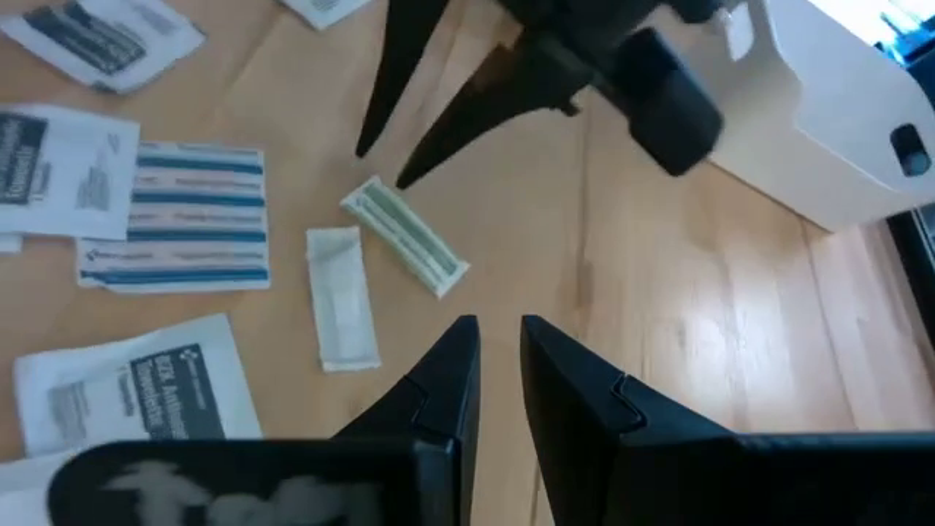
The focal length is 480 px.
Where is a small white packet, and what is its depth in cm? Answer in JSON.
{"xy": [348, 352], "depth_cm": 18.0}
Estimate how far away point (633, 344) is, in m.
0.246
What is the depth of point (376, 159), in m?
0.224
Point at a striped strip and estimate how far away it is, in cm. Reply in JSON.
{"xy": [148, 161], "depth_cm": 17.8}
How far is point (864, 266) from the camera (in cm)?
39.3
